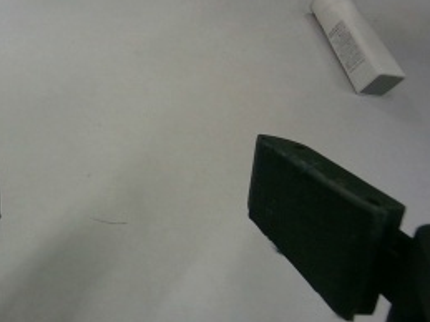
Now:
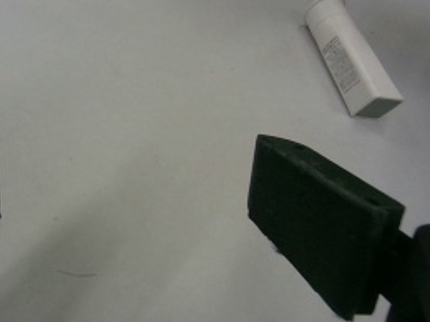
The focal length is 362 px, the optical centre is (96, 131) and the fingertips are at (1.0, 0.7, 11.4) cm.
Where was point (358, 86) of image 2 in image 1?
[362, 65]
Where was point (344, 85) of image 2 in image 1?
[349, 65]
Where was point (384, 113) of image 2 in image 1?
[387, 90]
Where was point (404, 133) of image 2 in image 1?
[407, 108]
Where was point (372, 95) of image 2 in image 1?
[376, 73]
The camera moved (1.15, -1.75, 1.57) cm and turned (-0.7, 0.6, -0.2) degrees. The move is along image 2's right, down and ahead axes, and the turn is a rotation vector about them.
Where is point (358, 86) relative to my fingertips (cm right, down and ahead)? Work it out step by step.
Match in image 1: (362, 65)
Lens distortion: small
With the camera's turn undone = (362, 65) rotated by (0.7, -0.6, 0.2) degrees = (357, 62)
Shift in y = 62 − 86 = -24 px
Pixels from centre = 62 − 131 = -69 px
Depth = (focal length × move down − pixels from centre × move ahead) ÷ shift = (362 × (-1.75) − (-69) × 1.57) ÷ (-24) = (-633.5 − (-108.33)) ÷ (-24) = -525.17 ÷ (-24) = 21.9 cm
Right of the camera ≈ 16.0 cm
Down from the camera ≈ -2.8 cm
From the fingertips = (right, down, depth) − fingertips = (16.0, -2.8, 21.9) − (1.0, 0.7, 11.4) = (15.0, -3.5, 10.5) cm
Between the fingers? no
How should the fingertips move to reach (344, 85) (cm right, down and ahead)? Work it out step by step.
Match in image 1: (349, 65)
Lens distortion: small
With the camera's turn undone = (349, 65) rotated by (0.7, -0.6, 0.2) degrees = (344, 62)
Shift in y = 62 − 85 = -23 px
Pixels from centre = 62 − 131 = -69 px
Depth = (focal length × move down − pixels from centre × move ahead) ÷ shift = (362 × (-1.75) − (-69) × 1.57) ÷ (-23) = (-633.5 − (-108.33)) ÷ (-23) = -525.17 ÷ (-23) = 22.8 cm
Right of the camera ≈ 15.8 cm
Down from the camera ≈ -2.9 cm
From the fingertips = (right, down, depth) − fingertips = (15.8, -2.9, 22.8) − (1.0, 0.7, 11.4) = (14.8, -3.6, 11.4) cm
Between the fingers? no
